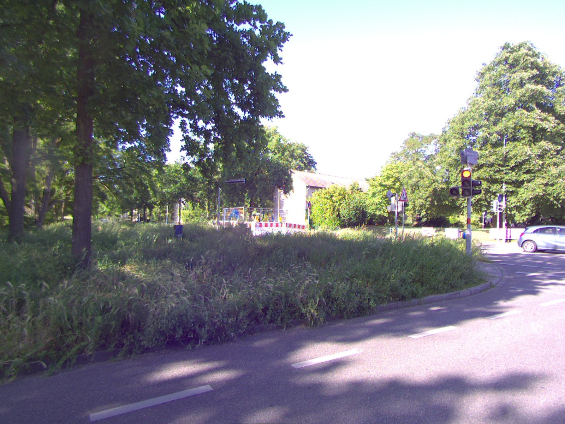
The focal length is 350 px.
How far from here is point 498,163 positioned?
31602 mm

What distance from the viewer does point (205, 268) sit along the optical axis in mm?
6277

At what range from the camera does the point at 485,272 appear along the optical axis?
10.6 meters

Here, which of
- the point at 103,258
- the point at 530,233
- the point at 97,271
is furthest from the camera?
the point at 530,233

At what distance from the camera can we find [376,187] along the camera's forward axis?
41.7 metres

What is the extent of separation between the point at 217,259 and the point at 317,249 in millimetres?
3154

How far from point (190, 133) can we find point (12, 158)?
823cm

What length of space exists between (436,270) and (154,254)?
6403 millimetres

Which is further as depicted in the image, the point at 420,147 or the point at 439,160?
the point at 420,147

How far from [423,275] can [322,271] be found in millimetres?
2541

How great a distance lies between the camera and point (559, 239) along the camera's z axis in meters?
18.3

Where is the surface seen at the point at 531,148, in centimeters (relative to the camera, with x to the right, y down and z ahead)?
(1921, -471, 2781)

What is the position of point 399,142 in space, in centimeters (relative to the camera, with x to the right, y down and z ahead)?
(2057, -1164, 6226)

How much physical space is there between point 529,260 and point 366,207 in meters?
28.2

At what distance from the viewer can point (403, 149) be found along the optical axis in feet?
184

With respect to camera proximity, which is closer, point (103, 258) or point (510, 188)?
point (103, 258)

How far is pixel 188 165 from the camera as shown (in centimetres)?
789

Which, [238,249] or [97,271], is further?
[238,249]

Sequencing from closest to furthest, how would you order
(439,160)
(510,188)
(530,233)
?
1. (530,233)
2. (510,188)
3. (439,160)

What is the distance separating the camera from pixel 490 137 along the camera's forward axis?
29250mm

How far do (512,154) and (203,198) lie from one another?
28.6 meters

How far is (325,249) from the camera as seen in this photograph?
878cm

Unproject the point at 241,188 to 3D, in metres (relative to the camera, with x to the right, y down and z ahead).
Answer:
(-3.94, -2.20, 33.16)
